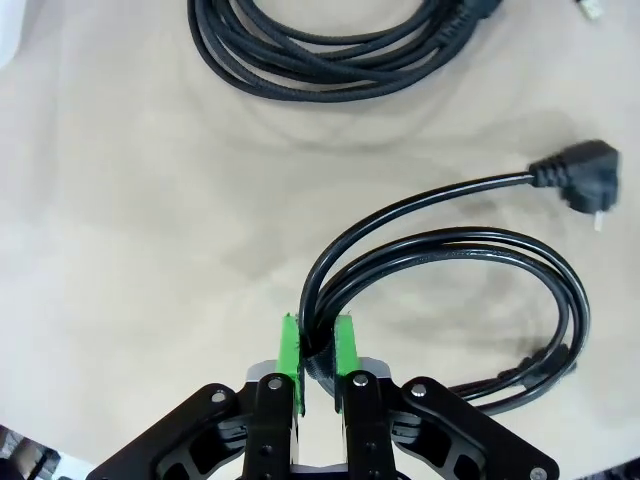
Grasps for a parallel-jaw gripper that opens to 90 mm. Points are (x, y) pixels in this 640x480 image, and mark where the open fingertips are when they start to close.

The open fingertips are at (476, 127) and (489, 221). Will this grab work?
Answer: Yes

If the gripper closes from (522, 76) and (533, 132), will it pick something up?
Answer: No

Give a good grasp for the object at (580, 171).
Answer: [[469, 148], [479, 204]]

